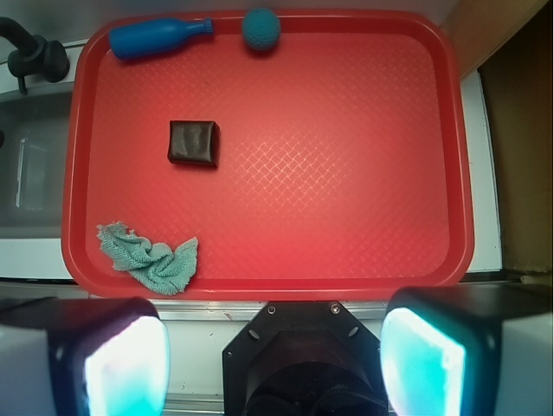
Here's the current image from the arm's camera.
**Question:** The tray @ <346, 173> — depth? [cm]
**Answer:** I'd estimate 31.0 cm.

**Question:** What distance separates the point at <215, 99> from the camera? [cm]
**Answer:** About 32.0 cm.

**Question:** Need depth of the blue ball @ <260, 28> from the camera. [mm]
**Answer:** 301 mm, roughly.

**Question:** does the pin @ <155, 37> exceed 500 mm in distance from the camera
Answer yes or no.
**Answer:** No

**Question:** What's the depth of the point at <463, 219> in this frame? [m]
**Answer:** Estimated at 0.288 m.

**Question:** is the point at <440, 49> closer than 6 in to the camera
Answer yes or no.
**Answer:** No

